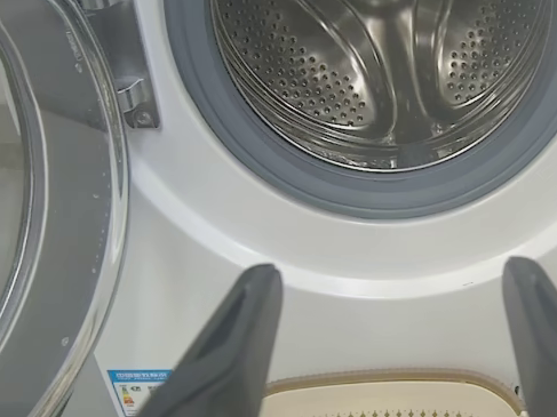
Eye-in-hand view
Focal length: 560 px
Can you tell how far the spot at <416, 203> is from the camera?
49.0 centimetres

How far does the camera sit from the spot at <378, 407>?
56.3 centimetres

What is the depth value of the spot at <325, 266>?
53.0 centimetres

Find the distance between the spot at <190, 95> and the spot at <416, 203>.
20.6 centimetres

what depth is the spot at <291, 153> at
49.0 centimetres

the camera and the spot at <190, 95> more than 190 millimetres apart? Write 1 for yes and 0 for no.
1

